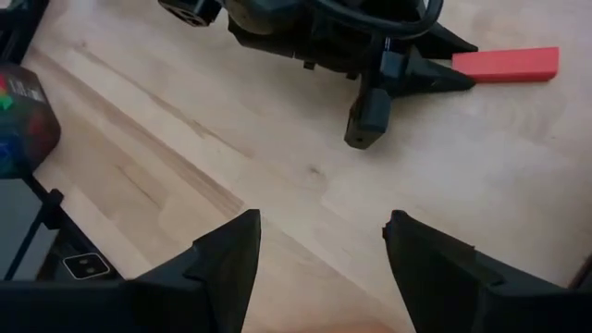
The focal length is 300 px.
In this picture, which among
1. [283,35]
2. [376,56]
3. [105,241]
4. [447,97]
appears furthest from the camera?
[105,241]

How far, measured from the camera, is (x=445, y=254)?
0.07m

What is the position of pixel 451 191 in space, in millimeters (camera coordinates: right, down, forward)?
(136, 20, 265)

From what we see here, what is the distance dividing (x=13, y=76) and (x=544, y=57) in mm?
720

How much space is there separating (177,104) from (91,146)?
177mm

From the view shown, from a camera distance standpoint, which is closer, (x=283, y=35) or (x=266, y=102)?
(x=283, y=35)

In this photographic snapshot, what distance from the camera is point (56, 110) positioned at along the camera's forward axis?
0.51 meters

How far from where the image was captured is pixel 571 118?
0.24 metres

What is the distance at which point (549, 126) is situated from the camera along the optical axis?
9.55 inches

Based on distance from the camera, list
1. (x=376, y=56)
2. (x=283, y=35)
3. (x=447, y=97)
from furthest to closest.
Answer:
(x=447, y=97), (x=376, y=56), (x=283, y=35)

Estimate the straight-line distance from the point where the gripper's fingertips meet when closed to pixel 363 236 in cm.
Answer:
19.3

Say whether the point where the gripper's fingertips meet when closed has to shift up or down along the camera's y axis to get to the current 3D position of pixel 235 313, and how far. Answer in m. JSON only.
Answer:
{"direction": "down", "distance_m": 0.018}

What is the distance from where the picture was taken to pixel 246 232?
0.269 feet

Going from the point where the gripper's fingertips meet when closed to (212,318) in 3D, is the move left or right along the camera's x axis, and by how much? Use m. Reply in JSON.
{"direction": "left", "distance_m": 0.028}

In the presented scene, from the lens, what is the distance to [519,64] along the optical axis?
0.24 metres

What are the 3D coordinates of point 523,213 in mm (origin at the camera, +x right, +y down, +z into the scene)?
(184, 36, 243)

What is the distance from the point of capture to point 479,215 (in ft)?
0.83

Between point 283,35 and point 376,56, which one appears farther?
point 376,56

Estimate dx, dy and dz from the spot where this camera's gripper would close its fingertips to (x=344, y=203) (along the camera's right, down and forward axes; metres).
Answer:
(0.036, 0.016, 0.191)

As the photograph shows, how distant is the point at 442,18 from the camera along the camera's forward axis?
28.4cm

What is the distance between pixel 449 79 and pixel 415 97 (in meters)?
0.03

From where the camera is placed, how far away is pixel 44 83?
20.89 inches

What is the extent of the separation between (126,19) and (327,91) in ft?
1.20

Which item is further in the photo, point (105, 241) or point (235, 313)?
point (105, 241)

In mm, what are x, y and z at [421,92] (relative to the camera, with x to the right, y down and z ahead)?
(115, -71, 278)

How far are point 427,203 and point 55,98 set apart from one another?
2.003ft

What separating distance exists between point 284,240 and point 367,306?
10.4cm
